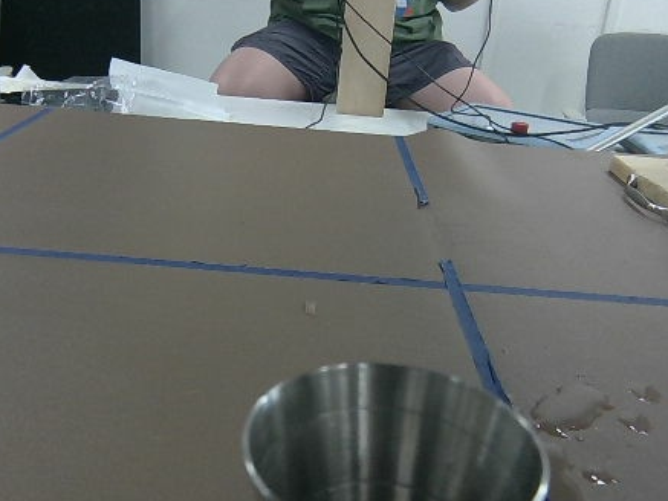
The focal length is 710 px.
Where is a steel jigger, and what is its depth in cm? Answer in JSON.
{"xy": [396, 478], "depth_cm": 20.8}
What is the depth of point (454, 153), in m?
0.755
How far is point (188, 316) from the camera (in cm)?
39.0
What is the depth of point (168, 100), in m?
1.195
